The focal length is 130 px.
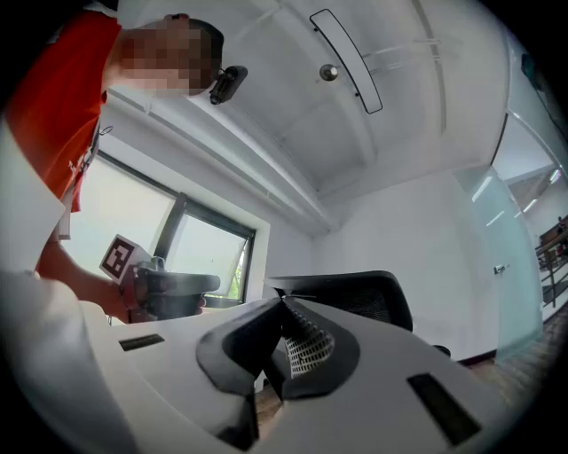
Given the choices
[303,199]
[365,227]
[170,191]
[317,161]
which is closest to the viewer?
[170,191]

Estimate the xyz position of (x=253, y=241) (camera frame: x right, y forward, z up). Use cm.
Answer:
(-39.9, 169.0, -19.8)

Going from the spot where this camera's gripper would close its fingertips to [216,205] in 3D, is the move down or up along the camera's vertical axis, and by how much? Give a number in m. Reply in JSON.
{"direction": "up", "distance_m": 0.278}

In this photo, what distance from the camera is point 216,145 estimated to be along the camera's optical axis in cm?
94.8

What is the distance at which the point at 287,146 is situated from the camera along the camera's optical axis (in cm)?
224.0

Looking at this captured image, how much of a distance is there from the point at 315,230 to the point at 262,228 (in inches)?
37.98

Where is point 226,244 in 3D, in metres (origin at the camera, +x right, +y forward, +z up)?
(-0.668, 1.474, -0.209)

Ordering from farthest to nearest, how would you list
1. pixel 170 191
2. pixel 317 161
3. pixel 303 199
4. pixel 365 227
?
pixel 317 161, pixel 365 227, pixel 303 199, pixel 170 191

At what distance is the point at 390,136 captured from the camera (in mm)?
1699

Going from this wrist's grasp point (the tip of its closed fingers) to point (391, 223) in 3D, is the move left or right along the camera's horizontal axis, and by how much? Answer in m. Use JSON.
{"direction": "right", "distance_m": 1.626}

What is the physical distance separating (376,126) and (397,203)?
1.308 meters

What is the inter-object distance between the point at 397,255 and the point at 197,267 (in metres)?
2.429

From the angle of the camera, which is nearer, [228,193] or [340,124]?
[228,193]

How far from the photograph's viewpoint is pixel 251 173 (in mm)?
1209

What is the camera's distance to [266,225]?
1663 mm

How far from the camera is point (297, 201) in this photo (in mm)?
1673

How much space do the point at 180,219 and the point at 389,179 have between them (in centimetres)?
304.8

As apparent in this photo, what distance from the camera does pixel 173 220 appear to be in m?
1.010

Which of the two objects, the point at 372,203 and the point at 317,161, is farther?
the point at 317,161

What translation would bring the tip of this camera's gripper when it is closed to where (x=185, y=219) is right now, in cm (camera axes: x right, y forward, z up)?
(-98.3, 105.1, 12.1)

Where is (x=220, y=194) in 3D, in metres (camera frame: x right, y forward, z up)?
(-0.635, 1.240, 0.315)

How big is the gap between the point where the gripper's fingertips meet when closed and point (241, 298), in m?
1.561

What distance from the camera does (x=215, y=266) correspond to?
4.260 feet

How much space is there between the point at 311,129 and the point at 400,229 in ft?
6.931

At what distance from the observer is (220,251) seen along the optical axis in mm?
1392

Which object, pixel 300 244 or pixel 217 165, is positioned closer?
pixel 217 165

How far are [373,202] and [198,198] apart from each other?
2523mm
